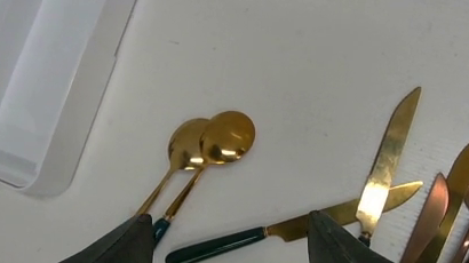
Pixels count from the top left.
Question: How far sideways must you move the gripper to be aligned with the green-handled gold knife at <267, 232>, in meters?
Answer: I'd say 0.022 meters right.

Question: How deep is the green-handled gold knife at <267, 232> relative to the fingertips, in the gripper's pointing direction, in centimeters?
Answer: Around 9.5 centimeters forward.

